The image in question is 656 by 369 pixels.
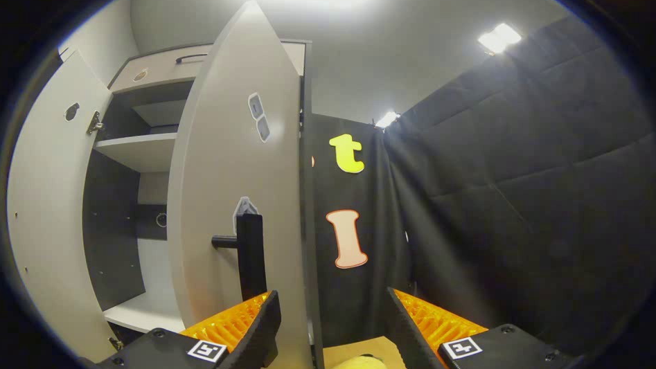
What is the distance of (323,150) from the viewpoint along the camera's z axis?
1.16 meters

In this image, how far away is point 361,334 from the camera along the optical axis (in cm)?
84.1

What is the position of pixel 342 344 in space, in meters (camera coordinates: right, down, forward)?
(0.069, 0.863, 0.793)

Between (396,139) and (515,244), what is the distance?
2.960ft

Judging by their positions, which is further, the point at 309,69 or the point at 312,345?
the point at 309,69

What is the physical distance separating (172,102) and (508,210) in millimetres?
1166

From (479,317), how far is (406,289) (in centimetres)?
44.3

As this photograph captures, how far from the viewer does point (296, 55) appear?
0.45 meters

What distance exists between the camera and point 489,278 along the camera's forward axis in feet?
2.04

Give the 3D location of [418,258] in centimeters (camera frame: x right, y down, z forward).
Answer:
(46.0, 41.8, 99.0)

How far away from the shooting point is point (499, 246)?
61.0 cm

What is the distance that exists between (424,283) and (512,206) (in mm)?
625

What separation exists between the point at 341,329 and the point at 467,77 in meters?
1.45

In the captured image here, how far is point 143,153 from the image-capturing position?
1.349ft

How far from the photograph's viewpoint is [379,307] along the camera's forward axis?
0.92 m

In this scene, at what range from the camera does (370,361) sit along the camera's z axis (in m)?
0.45

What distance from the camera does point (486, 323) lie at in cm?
55.4

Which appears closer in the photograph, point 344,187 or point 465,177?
point 465,177

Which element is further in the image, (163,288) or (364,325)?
(364,325)

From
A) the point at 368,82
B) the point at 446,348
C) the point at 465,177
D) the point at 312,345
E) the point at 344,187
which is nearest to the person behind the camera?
the point at 446,348

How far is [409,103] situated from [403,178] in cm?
69.0

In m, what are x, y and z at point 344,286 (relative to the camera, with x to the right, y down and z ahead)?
(0.076, 0.528, 0.912)

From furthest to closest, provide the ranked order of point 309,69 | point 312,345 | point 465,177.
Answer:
point 465,177 → point 309,69 → point 312,345
